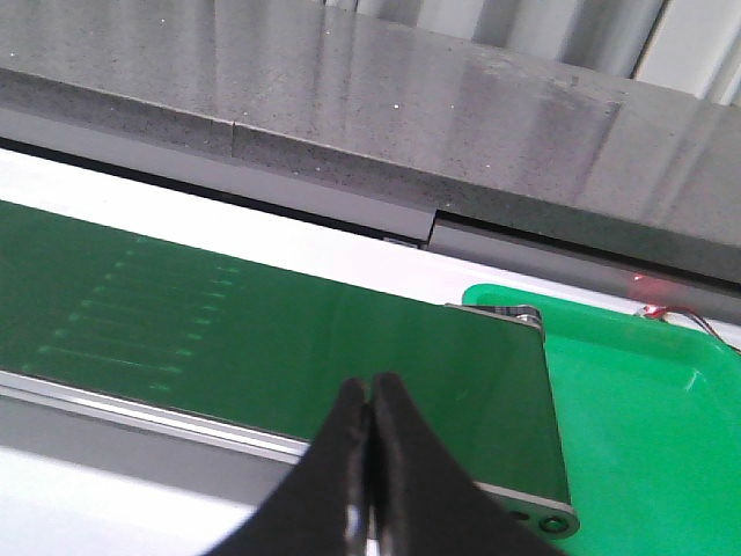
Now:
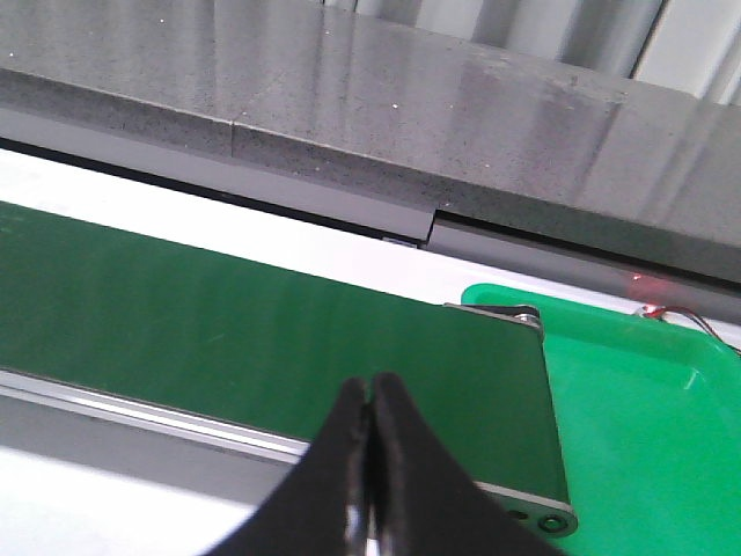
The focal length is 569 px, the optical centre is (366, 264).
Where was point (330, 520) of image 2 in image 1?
on the gripper
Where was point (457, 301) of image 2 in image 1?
[458, 302]
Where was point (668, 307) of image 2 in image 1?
[669, 307]
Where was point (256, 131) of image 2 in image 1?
[257, 131]
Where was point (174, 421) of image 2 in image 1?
[173, 421]
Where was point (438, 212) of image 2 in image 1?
[439, 212]
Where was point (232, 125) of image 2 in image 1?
[232, 125]
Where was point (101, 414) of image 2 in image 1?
[100, 414]
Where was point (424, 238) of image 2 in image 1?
[425, 238]
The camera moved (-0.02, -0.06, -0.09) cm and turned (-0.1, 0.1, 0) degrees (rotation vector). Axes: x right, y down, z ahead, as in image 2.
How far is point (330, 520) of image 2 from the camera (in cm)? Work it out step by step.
In image 1: it moves with the camera, so can't triangulate
Estimated depth ≈ 6.7 cm
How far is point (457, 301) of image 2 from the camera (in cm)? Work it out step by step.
In image 1: (458, 302)
Lens distortion: small
Corrected for the turn = (458, 302) rotated by (0.1, -0.1, 0) degrees = (457, 301)
Disparity in x = 457 - 457 = 0 px, too small to triangulate
Estimated depth ≈ 55.3 cm
